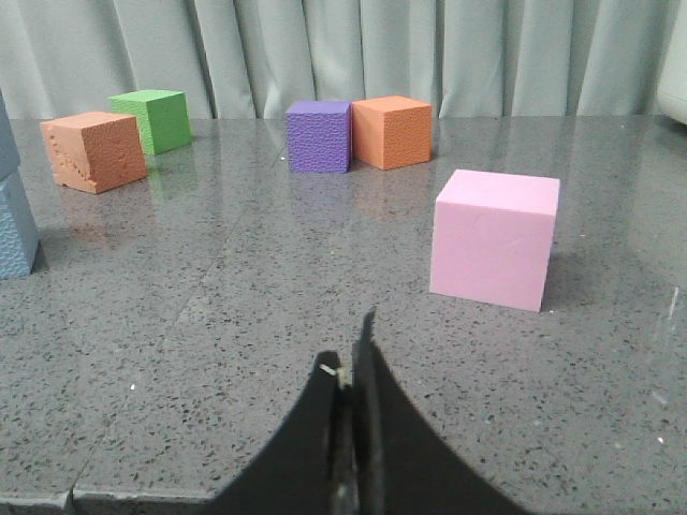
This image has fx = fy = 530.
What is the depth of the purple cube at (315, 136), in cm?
53.0
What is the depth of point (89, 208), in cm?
45.6
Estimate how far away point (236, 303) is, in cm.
31.2
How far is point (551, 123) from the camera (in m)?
0.698
